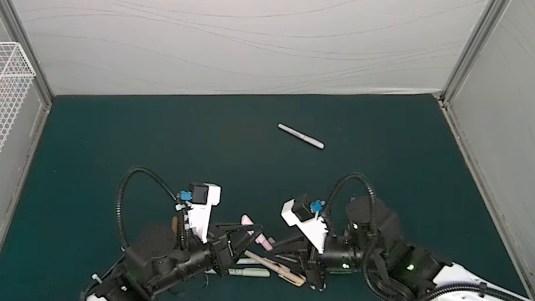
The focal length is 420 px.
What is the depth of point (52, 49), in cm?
114.3
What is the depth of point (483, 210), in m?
1.019
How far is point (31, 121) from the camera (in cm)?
121.2
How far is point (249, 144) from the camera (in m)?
1.144
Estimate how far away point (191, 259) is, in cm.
66.0
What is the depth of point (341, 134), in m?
1.159
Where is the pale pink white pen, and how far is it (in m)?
(302, 135), 1.150 m
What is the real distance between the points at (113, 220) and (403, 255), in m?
0.428
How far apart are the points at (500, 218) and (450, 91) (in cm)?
39.2
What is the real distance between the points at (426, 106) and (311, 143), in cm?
38.9
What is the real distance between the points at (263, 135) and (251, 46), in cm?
24.4
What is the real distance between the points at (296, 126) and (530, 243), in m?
0.606
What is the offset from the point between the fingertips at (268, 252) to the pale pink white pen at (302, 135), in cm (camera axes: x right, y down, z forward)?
12.7, -20.8, 40.0
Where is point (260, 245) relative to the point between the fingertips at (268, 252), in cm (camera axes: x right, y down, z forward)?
-1.4, -1.6, -1.5
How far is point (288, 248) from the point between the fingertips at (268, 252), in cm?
5.5
